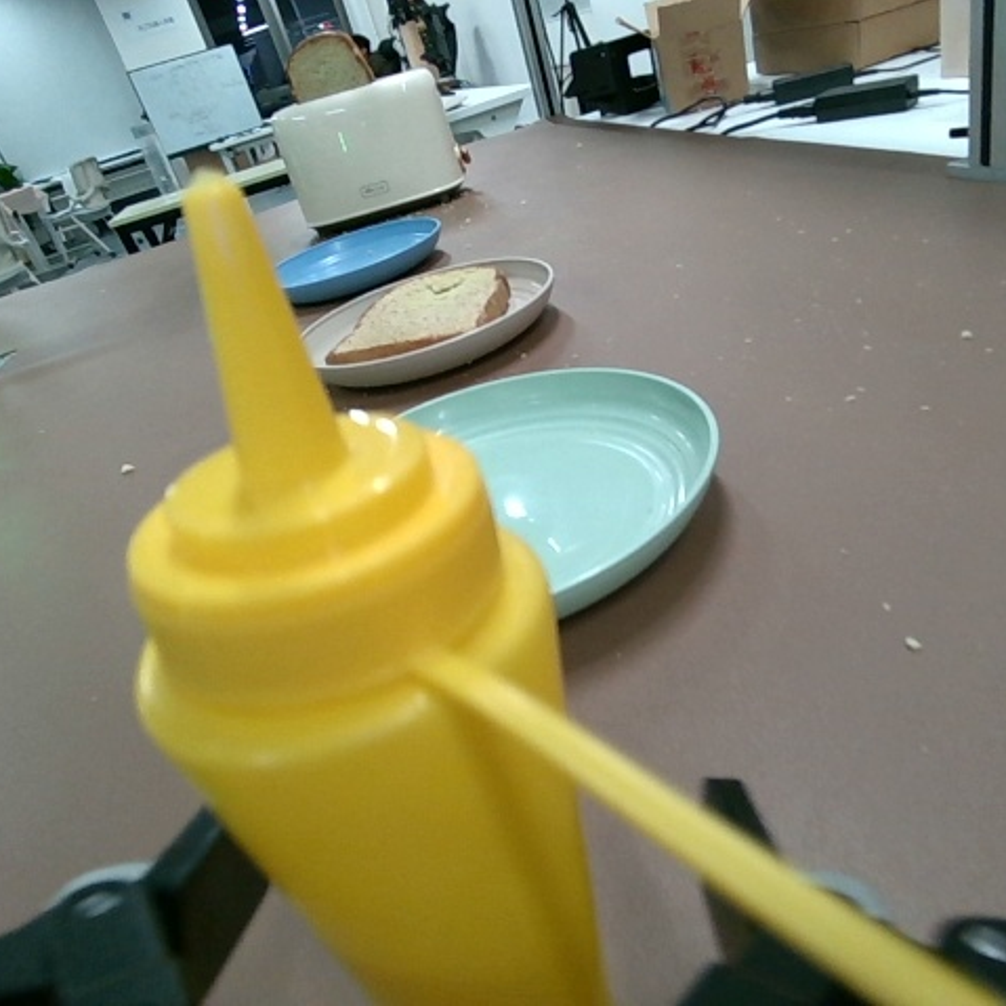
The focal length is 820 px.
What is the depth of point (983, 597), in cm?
25.2
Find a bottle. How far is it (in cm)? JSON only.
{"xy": [376, 715], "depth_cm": 7.2}
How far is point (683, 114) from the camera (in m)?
1.25
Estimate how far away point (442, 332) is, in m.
0.55
